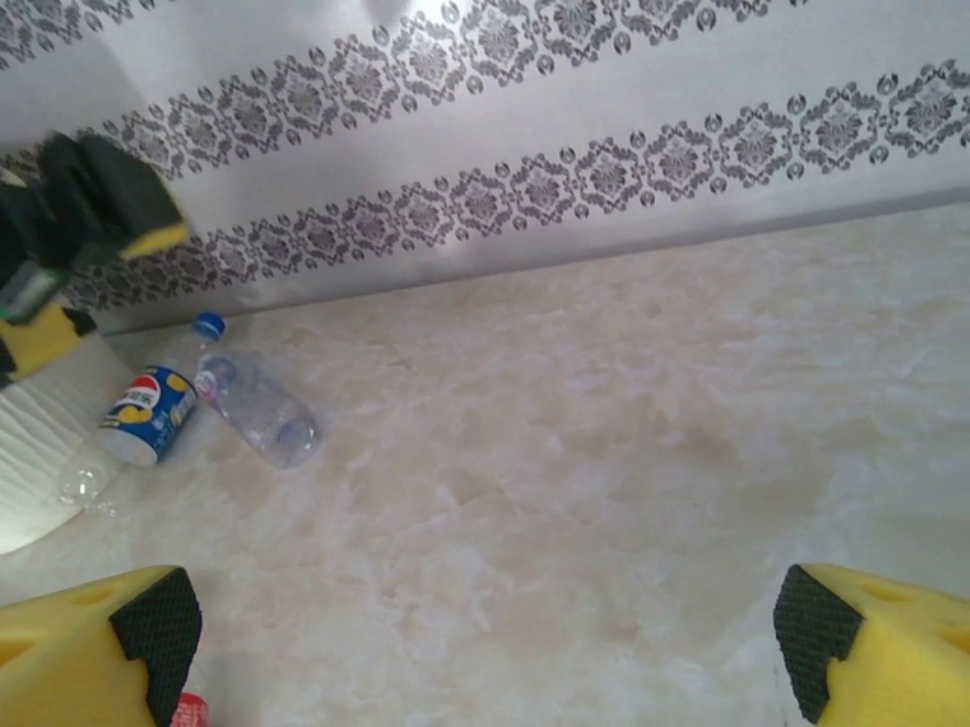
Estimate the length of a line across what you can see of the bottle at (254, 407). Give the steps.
True span ≈ 6.0 cm
Edges: (234, 428), (277, 384)
Span in pixels = √((277 − 234)² + (428 − 384)²) = 62 px
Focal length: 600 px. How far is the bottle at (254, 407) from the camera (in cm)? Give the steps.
Depth = focal length × true span ÷ span in pixels = 600 × 6.0 ÷ 62 = 58.1 cm
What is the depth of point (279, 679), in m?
0.366
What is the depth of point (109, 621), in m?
0.074
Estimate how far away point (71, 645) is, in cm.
6.8
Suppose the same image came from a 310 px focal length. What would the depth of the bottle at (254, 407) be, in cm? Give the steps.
Depth = focal length × true span ÷ span in pixels = 310 × 6.0 ÷ 62 = 30.0 cm
